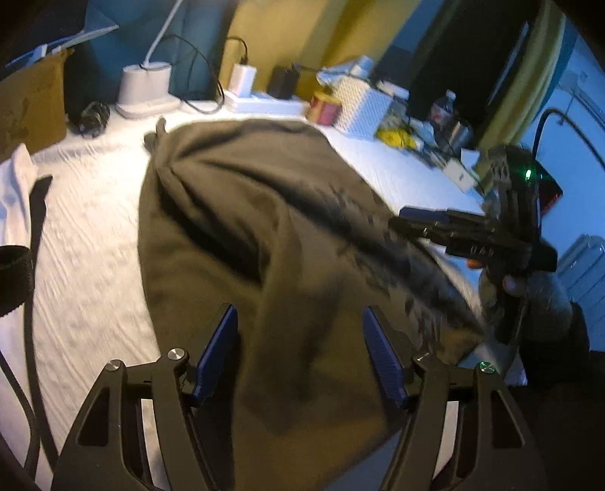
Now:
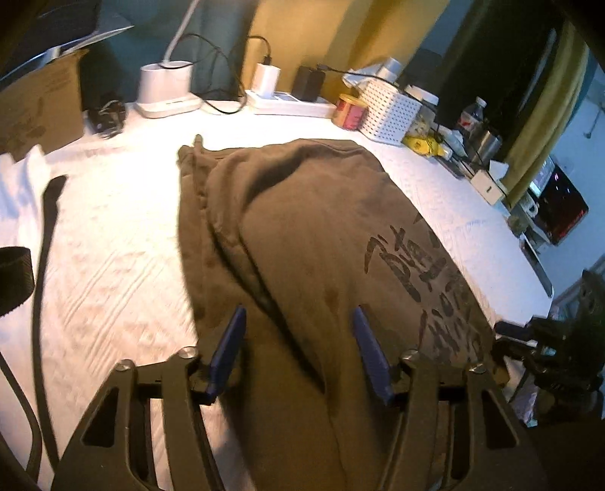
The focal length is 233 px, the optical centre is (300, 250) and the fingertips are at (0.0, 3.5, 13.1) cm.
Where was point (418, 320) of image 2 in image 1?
[403, 309]
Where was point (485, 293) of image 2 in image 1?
[465, 279]
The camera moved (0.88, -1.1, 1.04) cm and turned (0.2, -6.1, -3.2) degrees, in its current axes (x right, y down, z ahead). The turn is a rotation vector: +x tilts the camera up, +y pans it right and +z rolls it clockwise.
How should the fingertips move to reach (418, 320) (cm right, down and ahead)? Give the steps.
Match in image 1: (403, 309)
Lens distortion: too large to triangulate
Depth ≈ 14.6 cm
Right of the camera ≈ 8.4 cm
Down from the camera ≈ 5.0 cm
Offset = (right, down, depth) − fingertips = (8.4, 5.0, 14.6) − (0.0, 3.5, 13.1) = (8.4, 1.5, 1.5) cm
Is that point where the fingertips would close? no
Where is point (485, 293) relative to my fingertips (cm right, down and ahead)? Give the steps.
Match in image 1: (465, 279)
Lens distortion: too large to triangulate
Depth ≈ 23.3 cm
Right of the camera ≈ 24.6 cm
Down from the camera ≈ 5.8 cm
Offset = (right, down, depth) − fingertips = (24.6, 5.8, 23.3) − (0.0, 3.5, 13.1) = (24.6, 2.3, 10.2) cm
Is that point where the fingertips would close? no
